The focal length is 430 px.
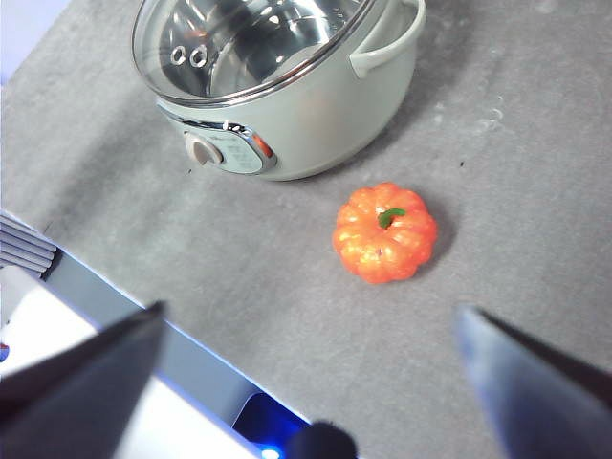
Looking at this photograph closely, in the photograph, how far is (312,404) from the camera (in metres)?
0.349

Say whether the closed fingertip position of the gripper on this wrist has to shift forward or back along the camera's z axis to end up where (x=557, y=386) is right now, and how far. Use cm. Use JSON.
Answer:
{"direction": "back", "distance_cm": 4.5}

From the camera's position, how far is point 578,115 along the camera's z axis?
1.198ft

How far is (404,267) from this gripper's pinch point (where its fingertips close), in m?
0.206

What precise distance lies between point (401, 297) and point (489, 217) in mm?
99

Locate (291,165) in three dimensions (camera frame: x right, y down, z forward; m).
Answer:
(-0.021, -0.057, 0.392)

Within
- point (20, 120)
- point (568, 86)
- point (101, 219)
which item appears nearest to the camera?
point (568, 86)

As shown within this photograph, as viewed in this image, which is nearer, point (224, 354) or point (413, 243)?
point (413, 243)

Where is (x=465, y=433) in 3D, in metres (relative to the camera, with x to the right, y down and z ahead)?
(0.106, 0.144, 0.303)

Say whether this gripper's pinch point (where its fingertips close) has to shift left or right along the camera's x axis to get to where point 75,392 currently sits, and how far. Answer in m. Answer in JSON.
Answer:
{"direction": "left", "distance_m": 0.047}

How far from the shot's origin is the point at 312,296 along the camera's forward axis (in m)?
0.387

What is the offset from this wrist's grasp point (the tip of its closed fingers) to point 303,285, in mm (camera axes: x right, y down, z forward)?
(-9, 27, 261)

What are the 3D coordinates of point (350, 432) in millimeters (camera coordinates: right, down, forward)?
(28, 155, 328)

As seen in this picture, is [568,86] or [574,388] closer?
[574,388]

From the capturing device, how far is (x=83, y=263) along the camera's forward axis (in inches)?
19.86

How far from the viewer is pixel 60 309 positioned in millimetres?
485

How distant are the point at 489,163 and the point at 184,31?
329 mm

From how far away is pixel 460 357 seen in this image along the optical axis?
0.324 metres

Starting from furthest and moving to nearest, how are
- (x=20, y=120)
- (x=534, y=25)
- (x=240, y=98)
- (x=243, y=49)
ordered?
1. (x=20, y=120)
2. (x=243, y=49)
3. (x=534, y=25)
4. (x=240, y=98)

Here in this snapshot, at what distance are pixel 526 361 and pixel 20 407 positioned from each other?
0.330 feet

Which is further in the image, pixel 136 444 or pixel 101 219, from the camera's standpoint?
pixel 101 219

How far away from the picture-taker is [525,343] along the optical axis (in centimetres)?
10.2

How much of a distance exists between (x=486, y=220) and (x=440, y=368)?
0.414ft

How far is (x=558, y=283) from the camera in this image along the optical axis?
1.048 ft

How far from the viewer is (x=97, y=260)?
0.498 m

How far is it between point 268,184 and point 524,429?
38.1cm

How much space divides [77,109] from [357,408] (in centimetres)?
57.7
